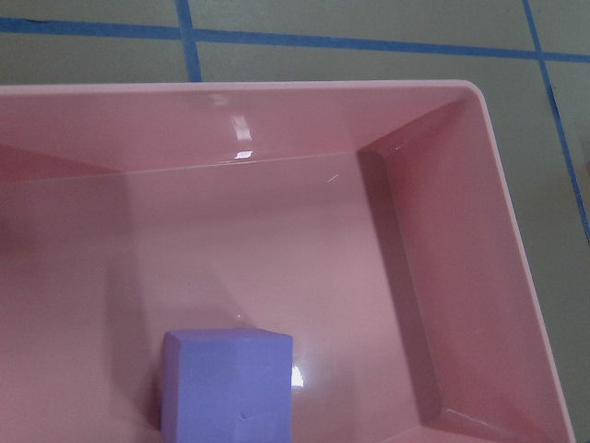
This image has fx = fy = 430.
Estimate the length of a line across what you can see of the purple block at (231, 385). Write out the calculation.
Real size ≈ 7.2 cm
Edge pixels: (163, 385), (289, 385)
Size in pixels = 289 − 163 = 126 px
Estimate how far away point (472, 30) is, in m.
0.444
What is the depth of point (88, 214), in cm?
26.4
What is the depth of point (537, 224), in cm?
43.3
